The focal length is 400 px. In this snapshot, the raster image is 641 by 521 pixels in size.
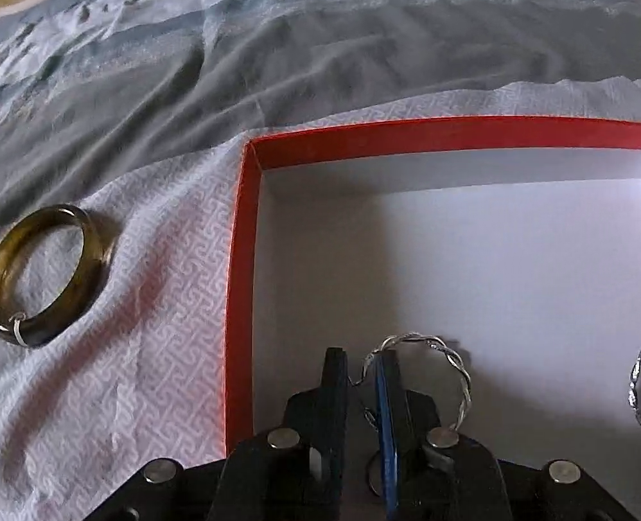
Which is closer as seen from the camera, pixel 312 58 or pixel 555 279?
pixel 555 279

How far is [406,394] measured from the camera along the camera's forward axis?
0.09 m

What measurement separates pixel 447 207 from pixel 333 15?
21.9 centimetres

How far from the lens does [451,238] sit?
0.484 ft

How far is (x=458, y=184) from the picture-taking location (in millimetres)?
159

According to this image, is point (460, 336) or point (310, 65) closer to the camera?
point (460, 336)

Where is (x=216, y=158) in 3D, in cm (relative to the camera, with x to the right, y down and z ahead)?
(-5.2, -5.0, 18.5)

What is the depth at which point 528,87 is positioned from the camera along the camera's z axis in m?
0.20

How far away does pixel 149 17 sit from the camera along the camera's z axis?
345 mm

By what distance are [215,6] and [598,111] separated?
356mm

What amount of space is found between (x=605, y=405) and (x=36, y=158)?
0.33m

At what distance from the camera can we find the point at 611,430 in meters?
0.10

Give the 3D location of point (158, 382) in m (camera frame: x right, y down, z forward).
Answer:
(-0.058, 0.043, 0.127)

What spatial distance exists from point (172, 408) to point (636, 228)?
0.21 m

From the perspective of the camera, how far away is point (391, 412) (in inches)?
3.30

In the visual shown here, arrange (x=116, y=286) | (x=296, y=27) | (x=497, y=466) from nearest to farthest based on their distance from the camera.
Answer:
(x=497, y=466) → (x=116, y=286) → (x=296, y=27)

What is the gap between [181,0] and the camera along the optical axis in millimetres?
370
